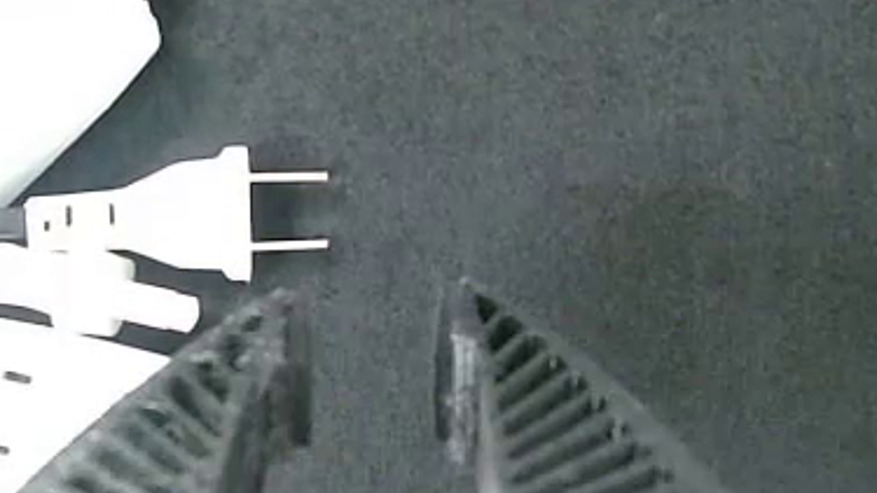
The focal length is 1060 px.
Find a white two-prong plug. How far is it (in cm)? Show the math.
Pixel: (183, 216)
Edge pixels: (171, 265), (187, 161)
Apparent size = sqrt((187 - 171)^2 + (265 - 161)^2) = 105 px
Actual size ≈ 1.8 cm
Depth = focal length * actual size / apparent size = 1060 * 1.8 / 105 = 18.2 cm
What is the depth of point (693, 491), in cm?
10.0
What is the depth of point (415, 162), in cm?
20.1
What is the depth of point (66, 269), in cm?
17.9
